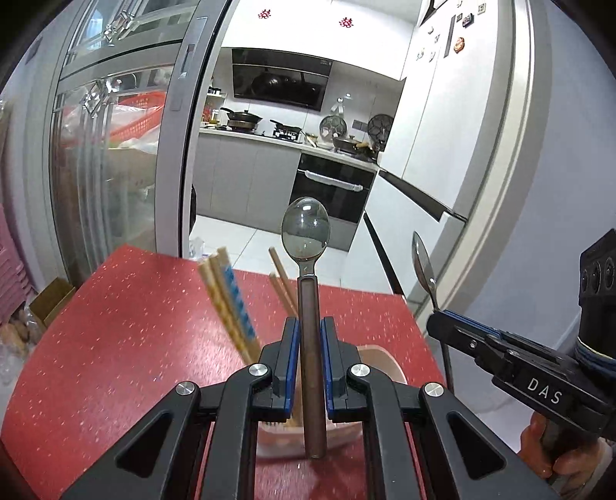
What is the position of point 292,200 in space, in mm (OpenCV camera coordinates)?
(-142, -495, 1844)

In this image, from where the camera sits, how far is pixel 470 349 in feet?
0.366

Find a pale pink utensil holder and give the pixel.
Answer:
[381, 363]

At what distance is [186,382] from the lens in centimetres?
6.7

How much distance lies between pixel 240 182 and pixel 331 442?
1.891 m

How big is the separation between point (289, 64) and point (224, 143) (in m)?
0.880

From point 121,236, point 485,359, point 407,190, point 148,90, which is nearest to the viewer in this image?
point 485,359

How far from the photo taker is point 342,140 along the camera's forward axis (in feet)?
5.613

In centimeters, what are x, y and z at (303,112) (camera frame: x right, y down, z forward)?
(-6.2, -139.5, 188.9)

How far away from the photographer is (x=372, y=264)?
1015mm

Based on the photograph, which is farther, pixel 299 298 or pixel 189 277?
pixel 189 277

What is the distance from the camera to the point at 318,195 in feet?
5.964

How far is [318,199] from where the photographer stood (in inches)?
72.04

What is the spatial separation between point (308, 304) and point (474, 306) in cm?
50.6

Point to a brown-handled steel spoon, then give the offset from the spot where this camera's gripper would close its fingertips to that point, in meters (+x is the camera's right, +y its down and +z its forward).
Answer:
(306, 230), offset (-0.002, -0.054, 0.010)

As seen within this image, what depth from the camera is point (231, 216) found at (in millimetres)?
1945

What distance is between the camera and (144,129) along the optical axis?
479 millimetres

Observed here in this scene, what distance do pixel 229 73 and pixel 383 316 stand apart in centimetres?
244.5

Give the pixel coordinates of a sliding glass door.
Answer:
(115, 153)

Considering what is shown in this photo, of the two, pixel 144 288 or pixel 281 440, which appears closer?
pixel 281 440

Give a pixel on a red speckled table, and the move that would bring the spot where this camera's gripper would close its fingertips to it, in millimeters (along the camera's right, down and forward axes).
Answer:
(115, 327), offset (-326, 73, 156)
